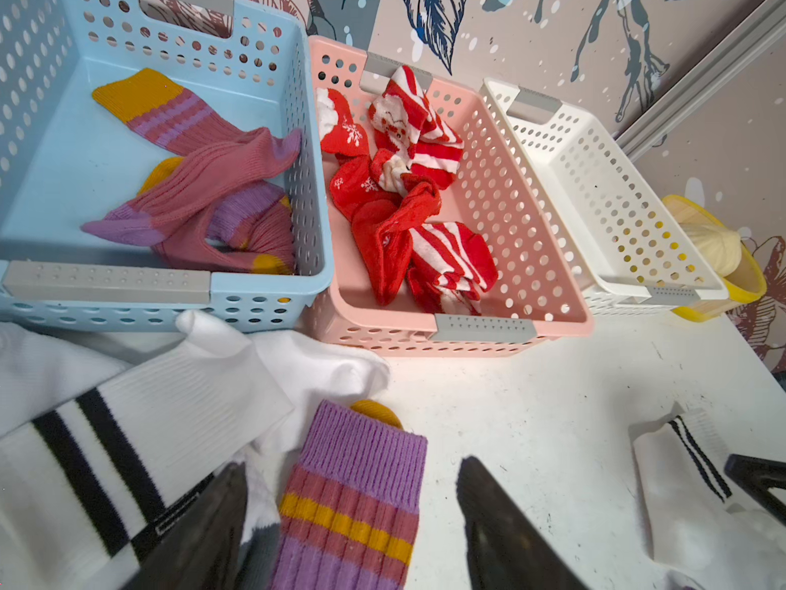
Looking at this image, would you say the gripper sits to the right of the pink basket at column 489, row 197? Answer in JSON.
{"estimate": false}
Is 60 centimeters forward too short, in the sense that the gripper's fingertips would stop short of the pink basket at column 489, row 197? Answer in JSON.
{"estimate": false}
